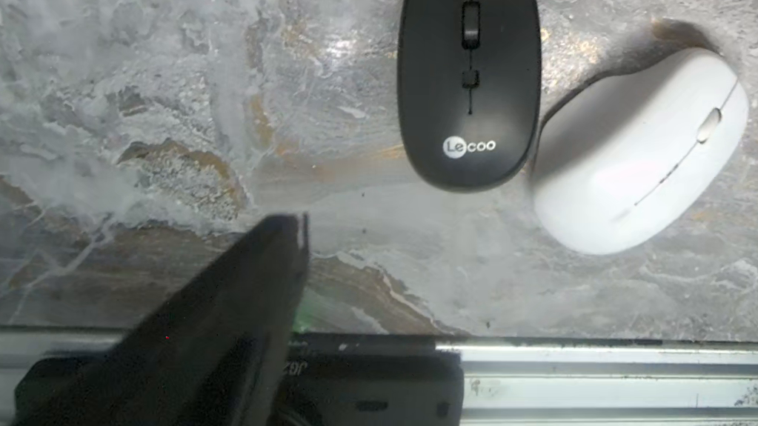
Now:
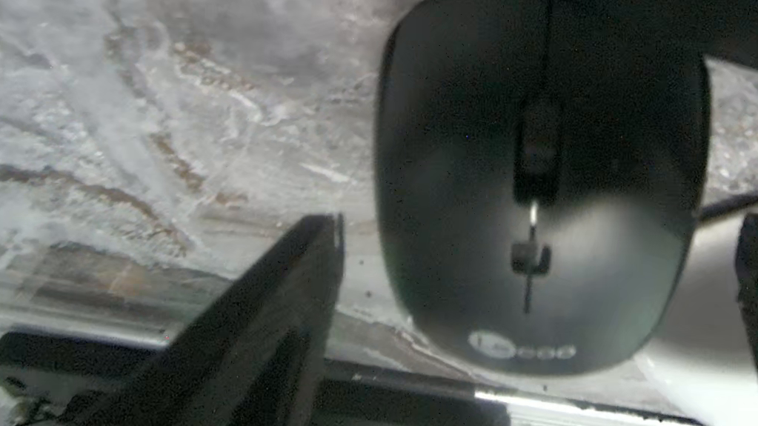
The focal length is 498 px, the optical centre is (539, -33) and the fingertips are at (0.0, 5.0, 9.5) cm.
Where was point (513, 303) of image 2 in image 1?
[463, 109]
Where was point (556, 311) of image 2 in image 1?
[484, 109]
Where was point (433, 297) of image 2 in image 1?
[424, 125]
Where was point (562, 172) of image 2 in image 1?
[481, 38]
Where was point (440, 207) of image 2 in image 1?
[430, 62]
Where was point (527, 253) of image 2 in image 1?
[468, 78]
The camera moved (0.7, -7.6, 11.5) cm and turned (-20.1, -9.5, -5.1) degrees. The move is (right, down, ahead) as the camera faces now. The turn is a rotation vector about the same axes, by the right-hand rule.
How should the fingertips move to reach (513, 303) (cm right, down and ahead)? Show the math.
In image 1: (463, 109)
Lens distortion: small
Without the rotation = (463, 109) rotated by (20.1, 9.5, 5.1) degrees = (544, -74)
Shift in y = -74 - 303 = -377 px
Pixels from centre = -74 - (-33) = -41 px
Depth = (focal length * move down - pixels from centre * move ahead) / shift = (498 * (-7.6) - (-41) * 11.5) / (-377) = (-3784.8 - (-471.5)) / (-377) = -3313.3 / (-377) = 8.8 cm
Right of the camera ≈ -0.5 cm
Down from the camera ≈ 5.6 cm
From the fingertips = (right, down, depth) - fingertips = (-0.5, 5.6, 8.8) - (0.0, 5.0, 9.5) = (-0.5, 0.6, -0.7) cm
Between the fingers? yes
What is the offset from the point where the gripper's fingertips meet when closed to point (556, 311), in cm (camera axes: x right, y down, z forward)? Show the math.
In image 1: (484, 109)
Lens distortion: small
Without the rotation = (484, 109) rotated by (20.1, 9.5, 5.1) degrees = (564, -71)
Shift in y = -71 - 311 = -382 px
Pixels from centre = -71 - (-33) = -38 px
Depth = (focal length * move down - pixels from centre * move ahead) / shift = (498 * (-7.6) - (-38) * 11.5) / (-382) = (-3784.8 - (-437)) / (-382) = -3347.8 / (-382) = 8.8 cm
Right of the camera ≈ 0.3 cm
Down from the camera ≈ 5.7 cm
From the fingertips = (right, down, depth) - fingertips = (0.3, 5.7, 8.8) - (0.0, 5.0, 9.5) = (0.3, 0.7, -0.7) cm
Between the fingers? yes
